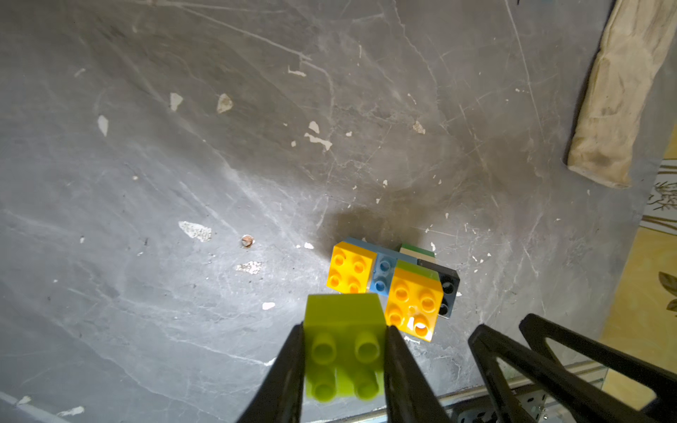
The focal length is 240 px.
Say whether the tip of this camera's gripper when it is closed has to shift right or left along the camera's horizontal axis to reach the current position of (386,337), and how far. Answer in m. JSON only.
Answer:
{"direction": "right", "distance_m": 0.017}

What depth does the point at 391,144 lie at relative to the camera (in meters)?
0.218

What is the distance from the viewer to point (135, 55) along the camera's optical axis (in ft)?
0.480

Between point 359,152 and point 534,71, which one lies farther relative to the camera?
point 534,71

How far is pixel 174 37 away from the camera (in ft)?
0.496

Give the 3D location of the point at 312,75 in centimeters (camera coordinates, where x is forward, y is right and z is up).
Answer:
(18.4, -2.2, 9.6)

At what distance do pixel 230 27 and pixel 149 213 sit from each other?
0.433ft

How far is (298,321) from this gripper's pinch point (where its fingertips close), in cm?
14.0

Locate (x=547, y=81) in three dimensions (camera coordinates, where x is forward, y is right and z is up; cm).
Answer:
(27.1, 23.8, 13.6)

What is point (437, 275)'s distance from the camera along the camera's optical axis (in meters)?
0.169

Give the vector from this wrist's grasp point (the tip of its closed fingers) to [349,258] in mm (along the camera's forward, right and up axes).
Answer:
(85, 7, 14)

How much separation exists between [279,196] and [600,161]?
419 mm

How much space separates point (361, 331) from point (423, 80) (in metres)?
0.212

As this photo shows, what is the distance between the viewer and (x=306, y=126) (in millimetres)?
189

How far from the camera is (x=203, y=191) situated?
0.568 feet

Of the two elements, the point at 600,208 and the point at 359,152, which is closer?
the point at 359,152

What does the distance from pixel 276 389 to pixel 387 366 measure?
1.59 inches

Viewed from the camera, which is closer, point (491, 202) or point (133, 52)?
point (133, 52)

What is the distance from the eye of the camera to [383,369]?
8.9cm

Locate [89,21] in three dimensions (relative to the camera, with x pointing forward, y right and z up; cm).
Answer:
(13.7, -14.6, 10.1)

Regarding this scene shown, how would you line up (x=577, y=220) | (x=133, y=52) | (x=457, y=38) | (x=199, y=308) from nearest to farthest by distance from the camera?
1. (x=133, y=52)
2. (x=199, y=308)
3. (x=457, y=38)
4. (x=577, y=220)

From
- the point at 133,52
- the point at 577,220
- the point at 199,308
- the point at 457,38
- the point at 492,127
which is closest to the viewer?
the point at 133,52

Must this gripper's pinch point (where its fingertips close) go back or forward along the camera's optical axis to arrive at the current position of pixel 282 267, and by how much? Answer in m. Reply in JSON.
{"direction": "forward", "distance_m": 0.110}

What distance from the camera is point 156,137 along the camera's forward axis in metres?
0.158

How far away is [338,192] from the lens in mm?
210

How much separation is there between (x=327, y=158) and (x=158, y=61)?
0.126 m

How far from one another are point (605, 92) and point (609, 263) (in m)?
0.282
